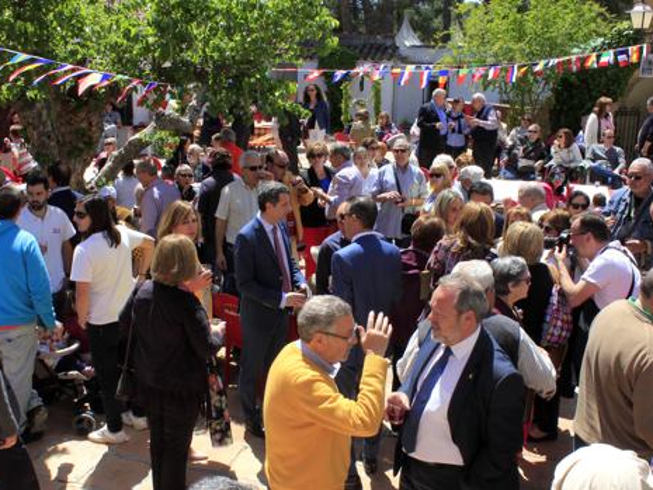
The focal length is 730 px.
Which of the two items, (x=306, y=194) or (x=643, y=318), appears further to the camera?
(x=306, y=194)

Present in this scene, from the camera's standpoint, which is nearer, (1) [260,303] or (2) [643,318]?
(2) [643,318]

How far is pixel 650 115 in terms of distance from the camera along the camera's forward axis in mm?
13093

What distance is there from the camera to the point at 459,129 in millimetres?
11443

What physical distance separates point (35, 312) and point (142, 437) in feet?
3.89

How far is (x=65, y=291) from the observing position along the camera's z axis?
5853 millimetres

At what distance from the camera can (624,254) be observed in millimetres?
4565

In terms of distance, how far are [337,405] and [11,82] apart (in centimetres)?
613

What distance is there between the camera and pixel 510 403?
2963mm

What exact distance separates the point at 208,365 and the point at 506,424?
187 centimetres

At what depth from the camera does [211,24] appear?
7553mm

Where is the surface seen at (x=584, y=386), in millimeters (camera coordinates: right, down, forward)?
(1234, 678, 3519)

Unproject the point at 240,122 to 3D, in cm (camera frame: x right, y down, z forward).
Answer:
(-111, -157, 935)

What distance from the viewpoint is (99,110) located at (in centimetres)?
835

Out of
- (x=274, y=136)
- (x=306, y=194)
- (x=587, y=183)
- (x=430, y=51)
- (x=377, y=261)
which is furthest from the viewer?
(x=430, y=51)

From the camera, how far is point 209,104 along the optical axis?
7.72 metres

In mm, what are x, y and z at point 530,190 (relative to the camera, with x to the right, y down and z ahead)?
(1723, -464, 6223)

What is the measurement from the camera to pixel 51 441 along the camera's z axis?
511 cm

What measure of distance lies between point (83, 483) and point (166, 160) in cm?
716

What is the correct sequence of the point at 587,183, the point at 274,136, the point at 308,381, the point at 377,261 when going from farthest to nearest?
1. the point at 274,136
2. the point at 587,183
3. the point at 377,261
4. the point at 308,381

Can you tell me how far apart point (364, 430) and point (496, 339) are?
0.89 metres

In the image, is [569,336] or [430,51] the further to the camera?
[430,51]

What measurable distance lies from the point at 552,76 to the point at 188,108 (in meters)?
12.4
